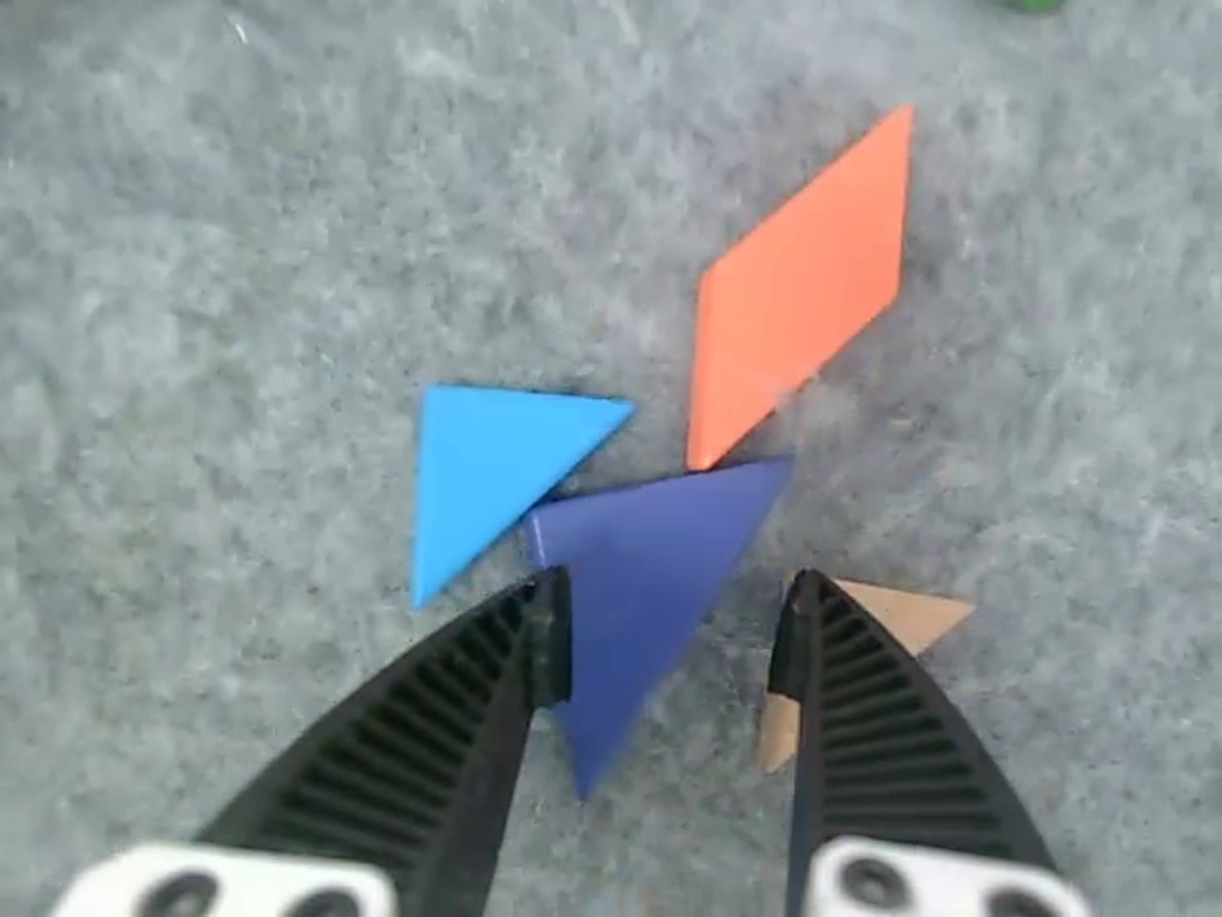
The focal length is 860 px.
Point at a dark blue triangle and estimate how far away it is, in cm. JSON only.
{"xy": [650, 562], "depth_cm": 14.4}
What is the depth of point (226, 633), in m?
0.135
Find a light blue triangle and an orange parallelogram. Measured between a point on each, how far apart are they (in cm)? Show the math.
Light blue triangle: pixel (487, 480), depth ~ 13.8 cm
Orange parallelogram: pixel (802, 287), depth ~ 15.1 cm
Gap across the image ~ 6.3 cm
Depth gap = 15.1 - 13.8 = 1.3 cm
Distance = sqrt(gap across the image**2 + depth gap**2) = sqrt(6.3**2 + 1.3**2) = 6.4 cm
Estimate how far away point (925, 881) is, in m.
0.073
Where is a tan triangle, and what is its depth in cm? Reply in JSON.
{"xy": [907, 619], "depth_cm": 15.9}
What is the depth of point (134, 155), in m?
0.131
